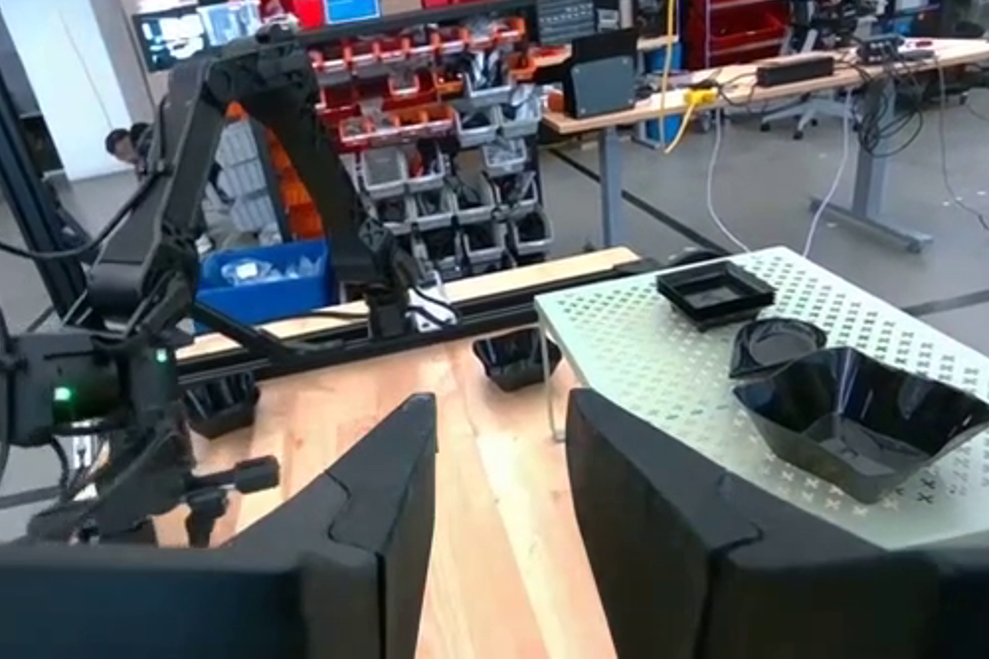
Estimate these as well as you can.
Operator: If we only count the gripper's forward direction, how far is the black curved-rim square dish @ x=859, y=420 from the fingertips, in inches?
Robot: 8.3
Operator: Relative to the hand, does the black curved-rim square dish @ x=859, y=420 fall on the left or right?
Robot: right
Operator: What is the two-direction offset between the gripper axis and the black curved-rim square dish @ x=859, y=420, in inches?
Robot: right: 8.9, then down: 5.0
